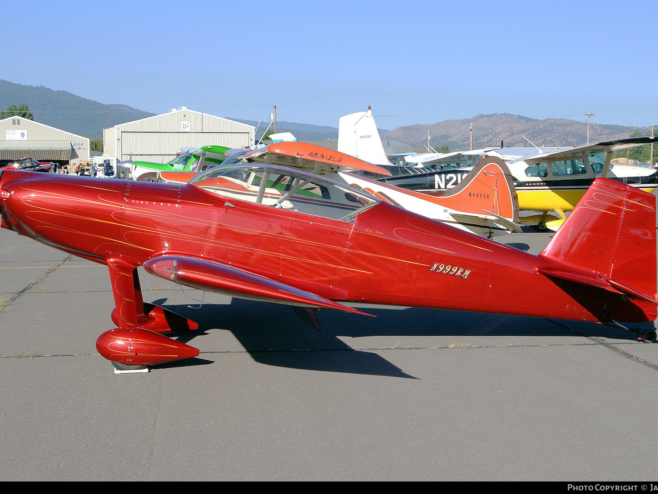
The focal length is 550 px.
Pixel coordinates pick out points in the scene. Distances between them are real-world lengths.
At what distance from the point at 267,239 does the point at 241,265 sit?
13.4 inches

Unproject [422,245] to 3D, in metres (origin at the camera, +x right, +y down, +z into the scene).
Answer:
(0.88, -0.01, 5.25)

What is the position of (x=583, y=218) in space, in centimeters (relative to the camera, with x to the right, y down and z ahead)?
(253, -28, 560)

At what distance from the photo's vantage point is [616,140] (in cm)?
1350

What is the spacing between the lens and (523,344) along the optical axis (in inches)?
228

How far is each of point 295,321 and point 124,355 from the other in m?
2.26

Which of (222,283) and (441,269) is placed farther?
(441,269)

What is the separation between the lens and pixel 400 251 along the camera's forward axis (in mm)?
5219

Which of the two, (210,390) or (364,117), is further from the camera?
(364,117)

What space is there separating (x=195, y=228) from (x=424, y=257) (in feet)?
7.11

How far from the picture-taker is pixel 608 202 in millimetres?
5554

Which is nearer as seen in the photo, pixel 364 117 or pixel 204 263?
pixel 204 263

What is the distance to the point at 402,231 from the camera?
5.27m

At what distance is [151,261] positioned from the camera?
15.4 feet

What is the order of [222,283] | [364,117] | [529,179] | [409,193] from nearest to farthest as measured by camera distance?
[222,283], [409,193], [529,179], [364,117]

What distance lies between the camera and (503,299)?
535cm

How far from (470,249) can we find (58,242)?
3.92m

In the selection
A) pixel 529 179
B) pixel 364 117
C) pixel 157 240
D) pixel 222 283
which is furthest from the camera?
pixel 364 117

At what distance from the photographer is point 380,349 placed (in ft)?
18.3

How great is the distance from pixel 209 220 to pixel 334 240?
118 cm

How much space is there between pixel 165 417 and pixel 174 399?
0.33 m

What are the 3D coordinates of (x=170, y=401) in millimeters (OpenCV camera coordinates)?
(-1224, 1191, 4200)

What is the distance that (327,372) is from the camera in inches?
193
